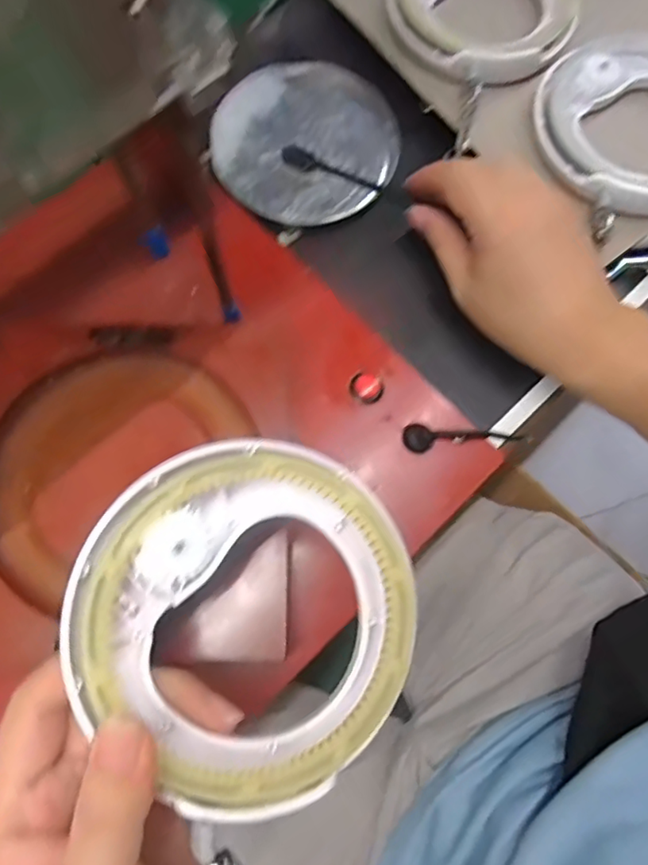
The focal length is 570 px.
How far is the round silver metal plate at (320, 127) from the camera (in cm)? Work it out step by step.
Edge pixels: (209, 144), (402, 144)
Real span: about 13.8 cm
Span in the image = 402 - 209 = 193 px
Depth = focal length * real span / span in the image = 570 * 13.8 / 193 = 40.8 cm
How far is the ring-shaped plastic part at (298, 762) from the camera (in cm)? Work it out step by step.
Edge pixels: (238, 440), (238, 824)
Real span: about 14.7 cm
Span in the image = 824 - 440 = 384 px
Depth = focal length * real span / span in the image = 570 * 14.7 / 384 = 21.8 cm
